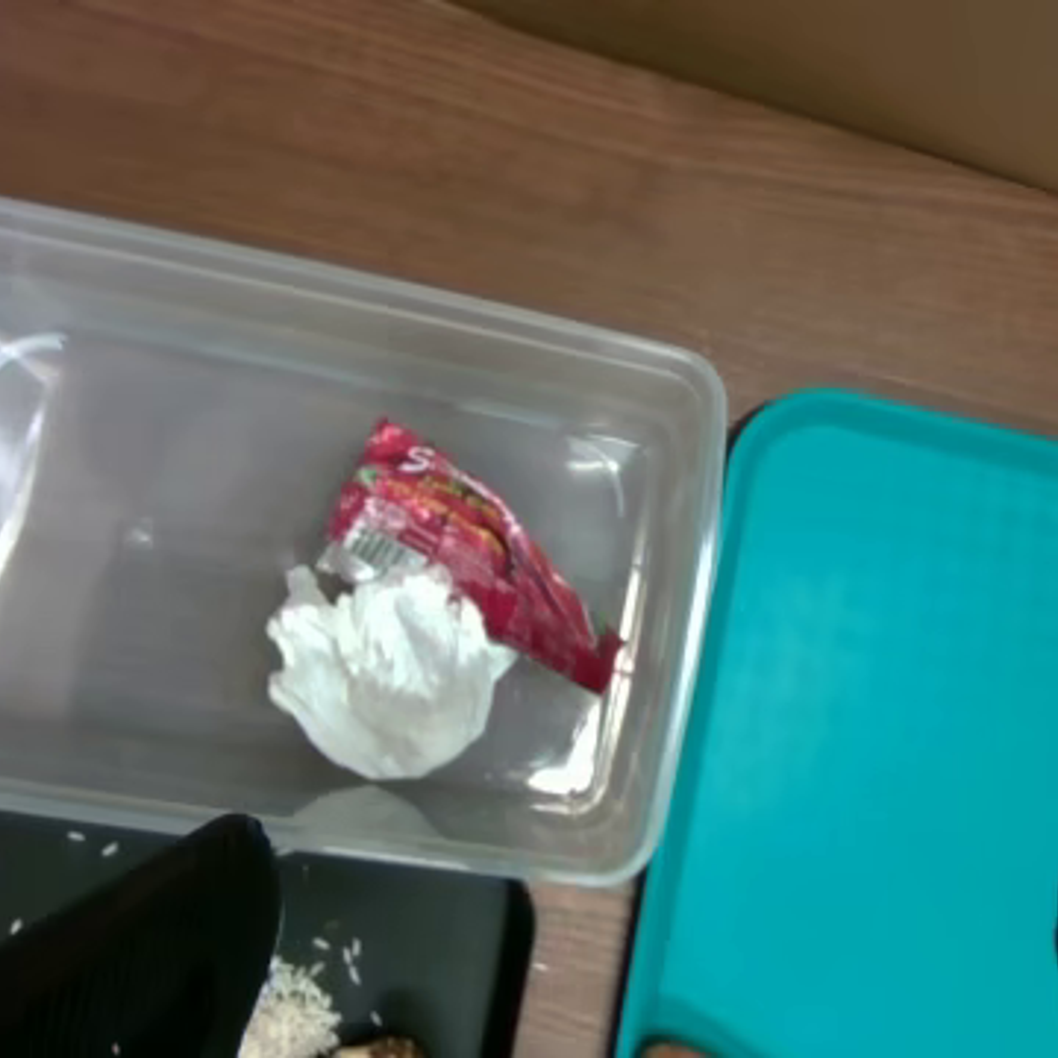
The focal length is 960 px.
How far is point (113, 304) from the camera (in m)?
0.381
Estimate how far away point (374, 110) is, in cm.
43.9
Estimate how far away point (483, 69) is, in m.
0.449
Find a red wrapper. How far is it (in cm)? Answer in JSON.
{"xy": [418, 515], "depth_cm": 39.7}
